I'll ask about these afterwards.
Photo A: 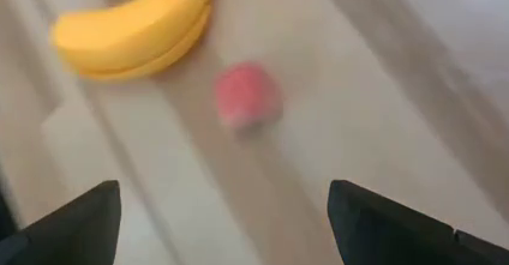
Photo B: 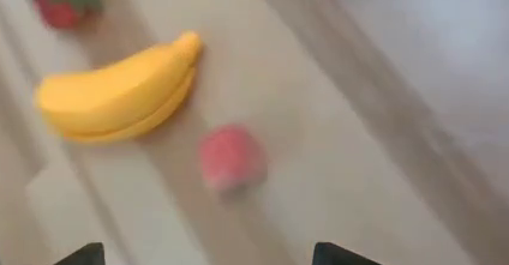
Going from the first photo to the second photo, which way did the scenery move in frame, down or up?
down

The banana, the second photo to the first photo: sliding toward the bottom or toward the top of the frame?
toward the top

